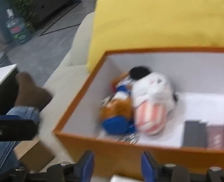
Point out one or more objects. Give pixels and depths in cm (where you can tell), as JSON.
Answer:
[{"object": "orange box", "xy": [177, 164]}, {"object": "dark box", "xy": [195, 134], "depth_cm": 25.8}, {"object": "brown plush", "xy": [116, 110], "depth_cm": 36.2}, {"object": "maroon box", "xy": [216, 138], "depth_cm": 23.1}, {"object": "yellow cushion", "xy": [163, 11], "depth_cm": 50.9}]

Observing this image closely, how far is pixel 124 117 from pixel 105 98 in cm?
6.0

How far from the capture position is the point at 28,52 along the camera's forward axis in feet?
7.602

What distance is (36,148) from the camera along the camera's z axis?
14.79 inches

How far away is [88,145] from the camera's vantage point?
0.863 feet

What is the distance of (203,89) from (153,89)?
11.9 centimetres

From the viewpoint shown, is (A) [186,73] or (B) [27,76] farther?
(B) [27,76]

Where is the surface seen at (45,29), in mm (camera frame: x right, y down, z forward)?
(-958, -908, 2843)

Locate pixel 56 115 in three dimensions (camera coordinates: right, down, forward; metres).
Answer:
(-0.143, 0.061, 0.526)

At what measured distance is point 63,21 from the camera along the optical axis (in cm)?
285.2

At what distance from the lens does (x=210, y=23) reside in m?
0.454

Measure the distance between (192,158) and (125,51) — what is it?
0.254m

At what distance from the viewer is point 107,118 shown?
368 mm

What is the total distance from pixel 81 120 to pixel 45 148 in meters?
0.114

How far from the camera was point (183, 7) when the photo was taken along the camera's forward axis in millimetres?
489

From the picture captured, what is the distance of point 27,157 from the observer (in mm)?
368

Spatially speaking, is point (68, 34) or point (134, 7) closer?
point (134, 7)
